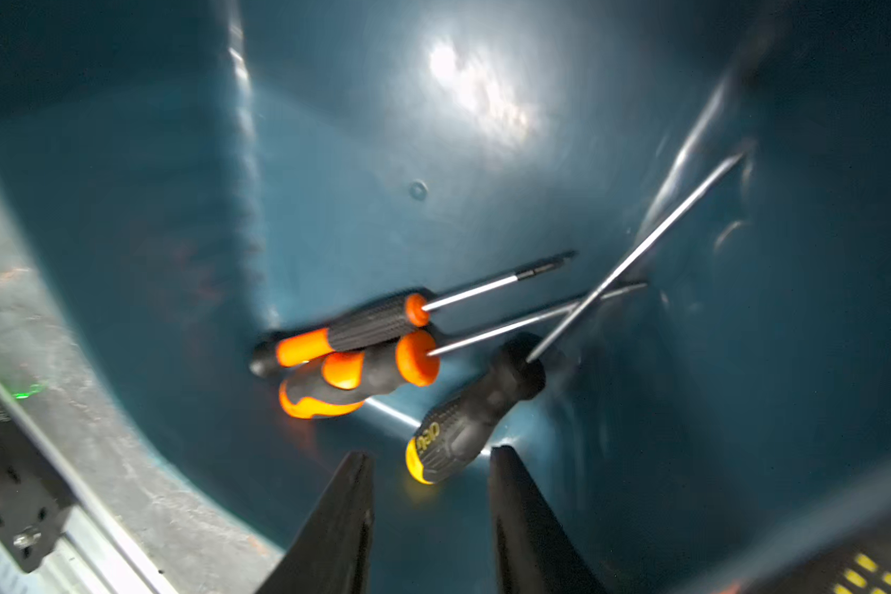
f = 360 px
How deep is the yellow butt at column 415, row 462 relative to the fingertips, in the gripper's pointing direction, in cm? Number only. 3.4
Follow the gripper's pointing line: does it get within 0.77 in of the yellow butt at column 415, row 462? No.
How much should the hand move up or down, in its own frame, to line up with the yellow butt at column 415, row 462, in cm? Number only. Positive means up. -3.9
